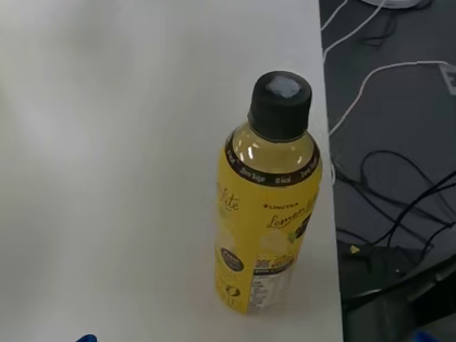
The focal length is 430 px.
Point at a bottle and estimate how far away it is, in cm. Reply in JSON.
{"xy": [270, 176], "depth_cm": 23.1}
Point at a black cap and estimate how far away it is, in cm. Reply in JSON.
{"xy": [279, 107], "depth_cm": 20.7}
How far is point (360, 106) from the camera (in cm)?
172.4
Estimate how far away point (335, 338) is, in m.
0.358
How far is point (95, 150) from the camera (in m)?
0.458
